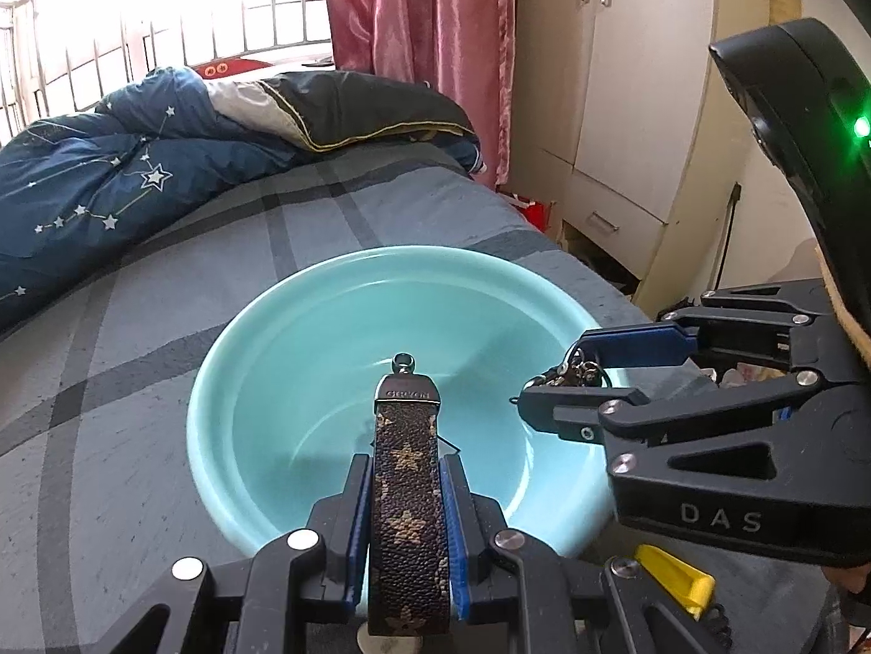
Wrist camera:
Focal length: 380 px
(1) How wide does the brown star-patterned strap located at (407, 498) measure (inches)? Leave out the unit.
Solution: 0.8
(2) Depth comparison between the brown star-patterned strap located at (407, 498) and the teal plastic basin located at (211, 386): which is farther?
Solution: teal plastic basin
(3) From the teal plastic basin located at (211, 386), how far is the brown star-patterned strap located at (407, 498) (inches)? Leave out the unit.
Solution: 6.8
